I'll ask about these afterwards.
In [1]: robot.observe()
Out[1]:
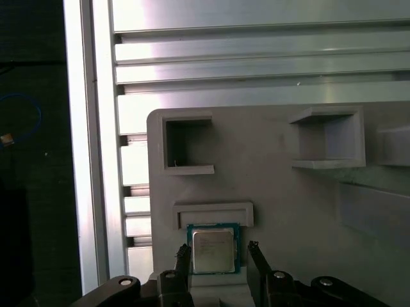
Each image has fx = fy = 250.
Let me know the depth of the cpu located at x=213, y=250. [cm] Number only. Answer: 17.8
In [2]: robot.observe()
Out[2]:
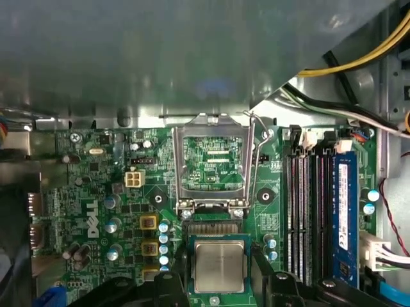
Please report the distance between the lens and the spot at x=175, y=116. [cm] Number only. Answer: 18.0
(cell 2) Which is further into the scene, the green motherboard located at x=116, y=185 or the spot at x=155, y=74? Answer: green motherboard located at x=116, y=185
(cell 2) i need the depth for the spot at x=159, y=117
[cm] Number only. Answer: 18.1
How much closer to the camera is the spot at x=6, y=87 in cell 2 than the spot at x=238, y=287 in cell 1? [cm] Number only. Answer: 10.0
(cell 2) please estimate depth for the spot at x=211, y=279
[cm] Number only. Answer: 14.9
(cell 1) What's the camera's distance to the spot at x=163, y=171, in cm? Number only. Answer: 15.1
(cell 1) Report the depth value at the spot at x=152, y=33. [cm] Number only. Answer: 19.8
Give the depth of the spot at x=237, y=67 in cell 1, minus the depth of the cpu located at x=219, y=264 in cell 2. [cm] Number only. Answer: 5.0
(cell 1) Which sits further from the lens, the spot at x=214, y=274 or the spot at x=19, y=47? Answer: spot at x=19, y=47
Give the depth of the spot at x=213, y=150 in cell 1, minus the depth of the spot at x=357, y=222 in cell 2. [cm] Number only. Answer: 4.5
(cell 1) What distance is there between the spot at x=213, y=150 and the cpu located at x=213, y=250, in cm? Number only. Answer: 7.3
